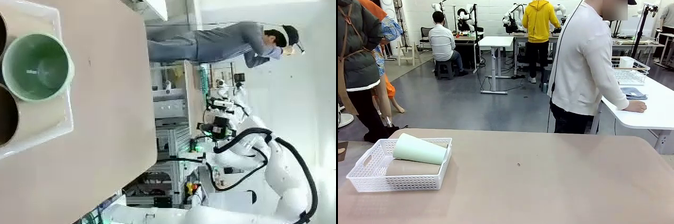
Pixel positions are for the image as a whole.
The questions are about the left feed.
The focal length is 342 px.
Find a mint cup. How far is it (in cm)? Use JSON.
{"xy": [38, 69], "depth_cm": 43.6}
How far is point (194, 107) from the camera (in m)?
2.974
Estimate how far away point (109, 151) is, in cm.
89.6
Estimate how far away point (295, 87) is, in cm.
406.5
